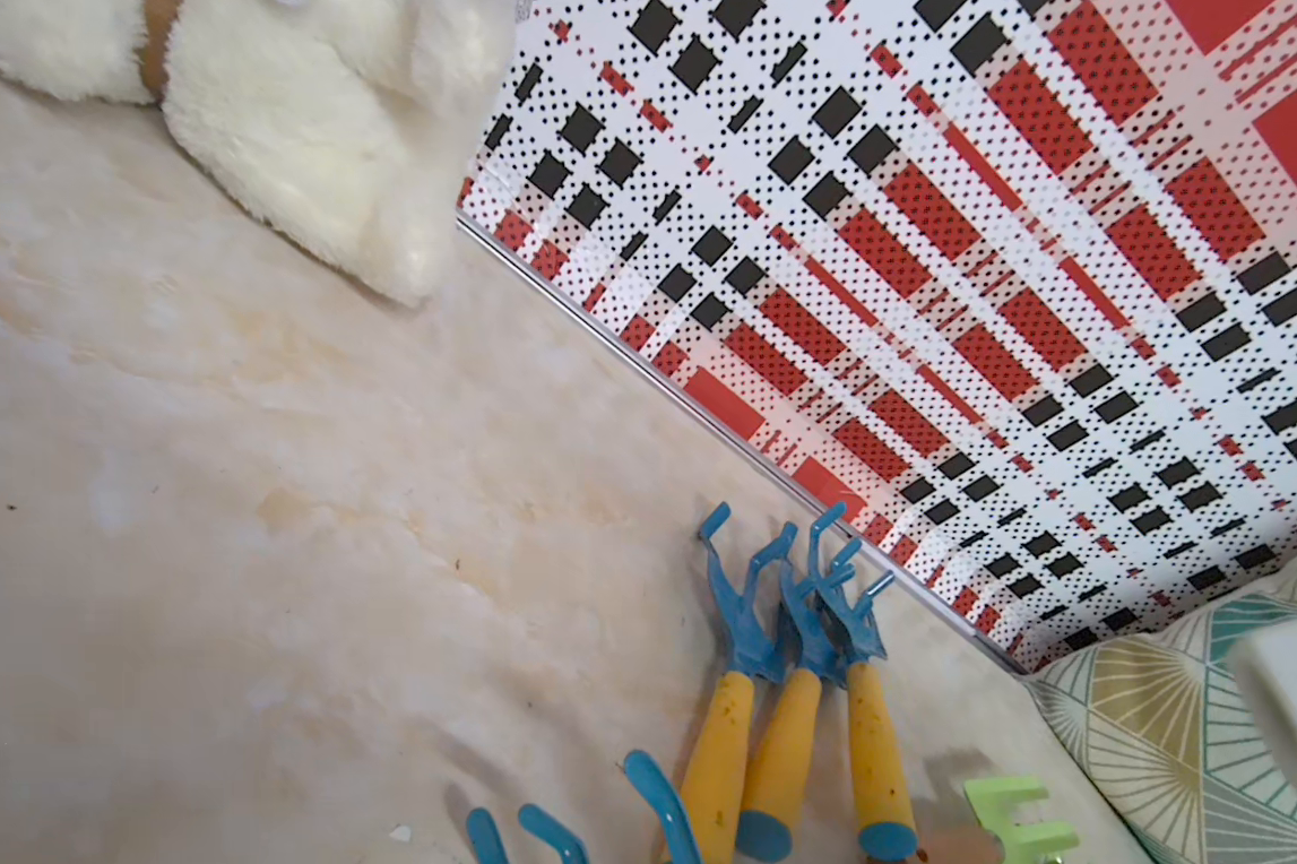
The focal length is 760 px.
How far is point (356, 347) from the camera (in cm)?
33.6
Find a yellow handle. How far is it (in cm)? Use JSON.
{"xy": [876, 756], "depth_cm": 37.1}
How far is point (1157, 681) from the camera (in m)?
0.562
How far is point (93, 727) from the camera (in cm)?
19.8
